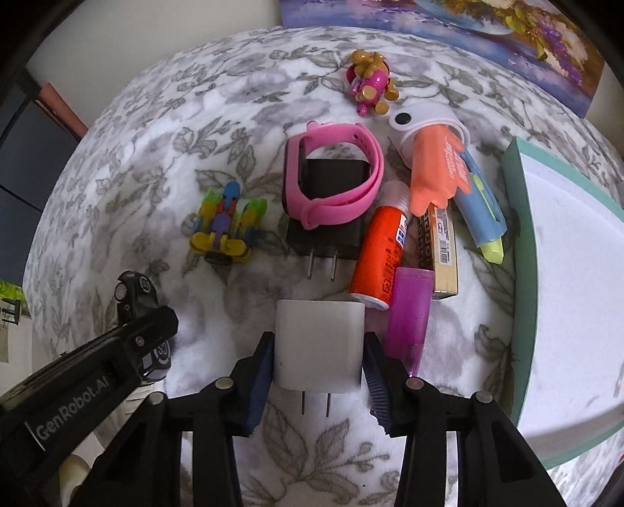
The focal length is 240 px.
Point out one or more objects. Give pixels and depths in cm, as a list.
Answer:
- purple tube (410, 312): 10.7 cm
- multicoloured block toy (226, 222): 11.8 cm
- white charger plug (319, 345): 10.1 cm
- orange tube (380, 250): 11.3 cm
- pink wristband (332, 176): 11.9 cm
- black charger (327, 241): 11.7 cm

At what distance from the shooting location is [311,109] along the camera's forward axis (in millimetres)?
176

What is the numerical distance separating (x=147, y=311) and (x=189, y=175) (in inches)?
4.82

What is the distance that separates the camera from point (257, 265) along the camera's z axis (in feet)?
0.476

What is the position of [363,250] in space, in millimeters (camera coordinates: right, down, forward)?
(23, -12, 116)

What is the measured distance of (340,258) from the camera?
0.133 meters

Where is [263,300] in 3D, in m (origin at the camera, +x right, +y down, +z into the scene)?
(-0.031, 0.015, 0.139)

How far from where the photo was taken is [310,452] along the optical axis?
11.2 cm

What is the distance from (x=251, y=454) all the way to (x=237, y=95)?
0.326m

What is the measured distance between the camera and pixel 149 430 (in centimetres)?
4.7

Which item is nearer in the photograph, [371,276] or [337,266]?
[371,276]

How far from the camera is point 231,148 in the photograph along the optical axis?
17.6cm

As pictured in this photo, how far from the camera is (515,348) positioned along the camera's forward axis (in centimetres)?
10.0

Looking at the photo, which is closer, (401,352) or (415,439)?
(415,439)

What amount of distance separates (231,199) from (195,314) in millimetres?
78

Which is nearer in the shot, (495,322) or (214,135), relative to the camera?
(495,322)

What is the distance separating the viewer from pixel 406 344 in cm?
10.6

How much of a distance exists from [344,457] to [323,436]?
0.062 feet
